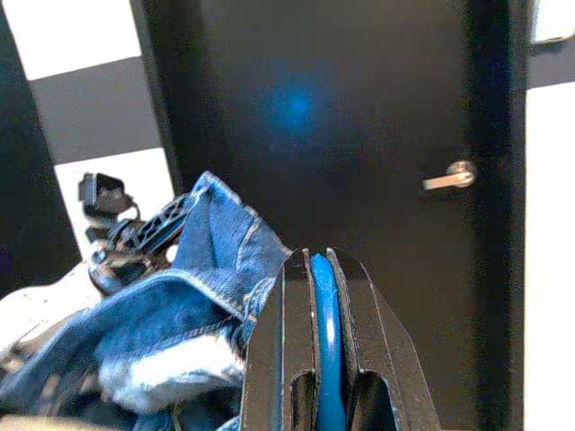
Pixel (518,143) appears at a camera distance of 75.1 centimeters.
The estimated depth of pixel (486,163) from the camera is 82.8 centimeters.
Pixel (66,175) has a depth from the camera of 98.9 centimeters.
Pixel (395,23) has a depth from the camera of 80.9 centimeters.
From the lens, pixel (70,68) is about 91.6 centimeters away.
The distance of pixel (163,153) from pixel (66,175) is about 30.1 centimeters.
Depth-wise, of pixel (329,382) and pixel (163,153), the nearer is pixel (329,382).
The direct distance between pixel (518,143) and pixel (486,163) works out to 8.8 centimeters.
